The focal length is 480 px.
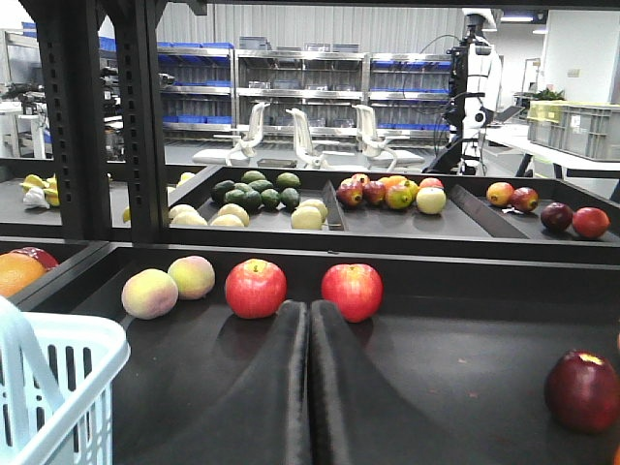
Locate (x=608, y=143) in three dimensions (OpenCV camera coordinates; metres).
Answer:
(1.217, -0.295, 1.953)

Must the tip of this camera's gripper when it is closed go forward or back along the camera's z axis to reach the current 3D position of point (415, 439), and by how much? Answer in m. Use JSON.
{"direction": "back", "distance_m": 0.056}

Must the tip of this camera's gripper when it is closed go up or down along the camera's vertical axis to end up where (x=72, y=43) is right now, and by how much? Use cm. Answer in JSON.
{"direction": "up", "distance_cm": 33.0}

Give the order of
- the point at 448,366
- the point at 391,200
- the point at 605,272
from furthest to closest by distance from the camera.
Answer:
the point at 391,200 > the point at 605,272 > the point at 448,366

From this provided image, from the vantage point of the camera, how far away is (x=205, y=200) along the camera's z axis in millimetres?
1424

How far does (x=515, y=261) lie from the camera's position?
850mm

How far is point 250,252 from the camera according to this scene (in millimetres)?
856

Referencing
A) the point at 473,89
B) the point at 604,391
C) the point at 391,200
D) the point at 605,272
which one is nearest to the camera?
the point at 604,391

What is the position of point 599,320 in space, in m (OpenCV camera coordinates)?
(0.473, 0.168, 0.784)

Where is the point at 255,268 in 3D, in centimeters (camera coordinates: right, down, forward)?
(-8.3, 8.2, 75.3)

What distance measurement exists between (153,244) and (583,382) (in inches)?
27.47

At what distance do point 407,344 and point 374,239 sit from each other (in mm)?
286

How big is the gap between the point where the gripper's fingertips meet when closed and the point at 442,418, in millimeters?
490

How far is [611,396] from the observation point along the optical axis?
49.7cm

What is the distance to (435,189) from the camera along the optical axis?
1.371 metres

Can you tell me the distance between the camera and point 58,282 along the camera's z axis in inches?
28.26

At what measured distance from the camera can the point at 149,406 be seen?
557 millimetres

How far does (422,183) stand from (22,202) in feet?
3.911

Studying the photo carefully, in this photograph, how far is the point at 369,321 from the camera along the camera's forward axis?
76.4cm

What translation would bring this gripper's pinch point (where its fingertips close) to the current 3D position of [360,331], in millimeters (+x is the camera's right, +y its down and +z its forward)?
(81, 146, 612)

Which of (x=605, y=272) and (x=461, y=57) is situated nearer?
(x=605, y=272)

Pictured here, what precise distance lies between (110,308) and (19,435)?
1.671ft

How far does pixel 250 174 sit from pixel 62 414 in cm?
129.3

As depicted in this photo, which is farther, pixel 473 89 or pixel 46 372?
pixel 473 89

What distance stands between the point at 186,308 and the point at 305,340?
0.733 metres

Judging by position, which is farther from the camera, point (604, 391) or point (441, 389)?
point (441, 389)

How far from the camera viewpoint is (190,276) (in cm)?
79.5
